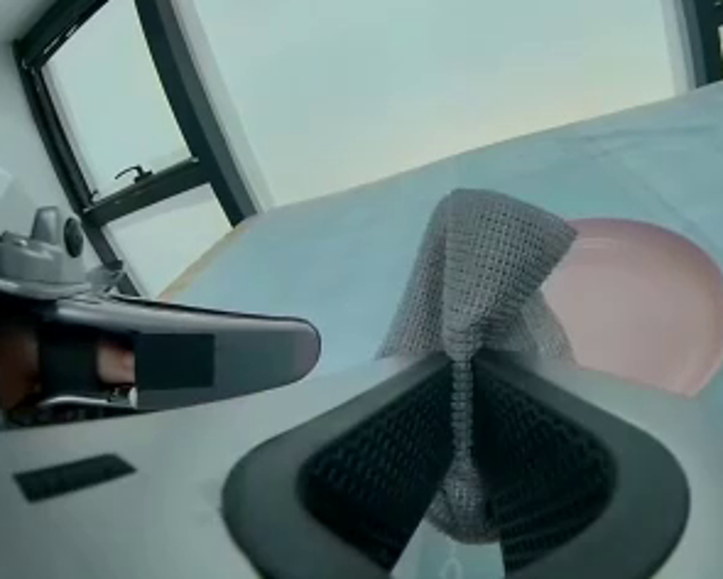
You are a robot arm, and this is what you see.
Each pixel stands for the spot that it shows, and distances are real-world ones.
The estimated distance from the spot at (557, 241) to the spot at (341, 126) is 1196 millimeters.
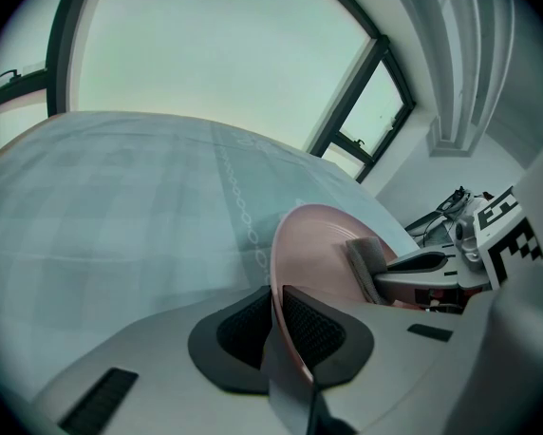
The estimated distance from the spot at (363, 161) to the spot at (303, 258) is 1529 millimeters.
